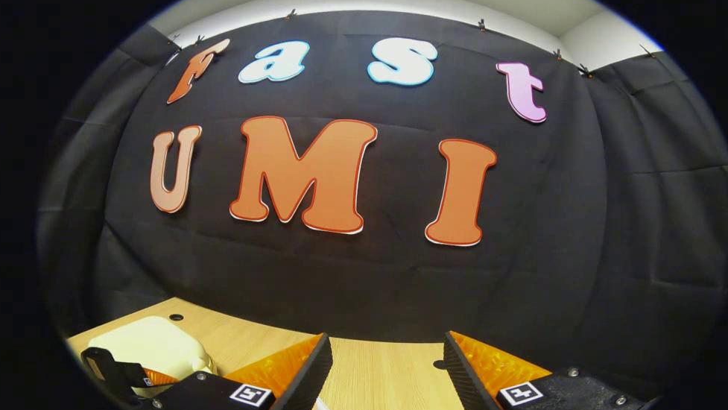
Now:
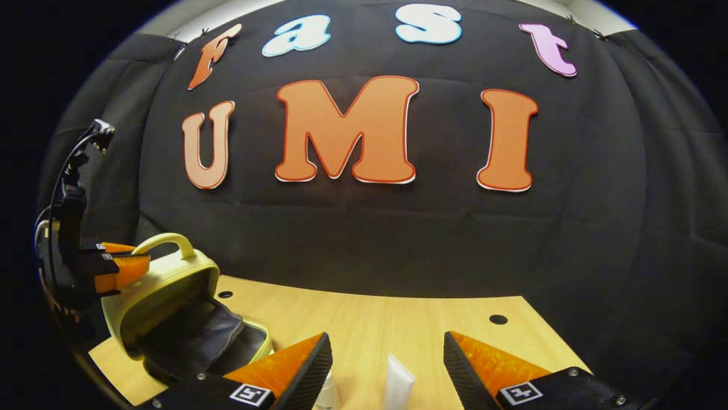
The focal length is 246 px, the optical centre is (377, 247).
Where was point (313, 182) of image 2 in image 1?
[264, 223]
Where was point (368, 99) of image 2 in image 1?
[325, 144]
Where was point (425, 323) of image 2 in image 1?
[367, 365]
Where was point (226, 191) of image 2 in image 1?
[184, 217]
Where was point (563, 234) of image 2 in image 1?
[512, 285]
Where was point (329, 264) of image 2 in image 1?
[275, 303]
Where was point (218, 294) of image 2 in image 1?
[170, 316]
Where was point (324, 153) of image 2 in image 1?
[277, 195]
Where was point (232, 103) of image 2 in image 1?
[199, 129]
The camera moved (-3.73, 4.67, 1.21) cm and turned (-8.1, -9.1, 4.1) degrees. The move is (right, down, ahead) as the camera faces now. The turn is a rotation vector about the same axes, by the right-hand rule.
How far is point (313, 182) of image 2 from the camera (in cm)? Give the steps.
In image 1: (264, 223)
Lens distortion: too large to triangulate
Depth by eye ≈ 55.6 cm
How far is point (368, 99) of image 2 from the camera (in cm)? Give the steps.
In image 1: (325, 144)
Lens distortion: too large to triangulate
Depth by eye ≈ 45.3 cm
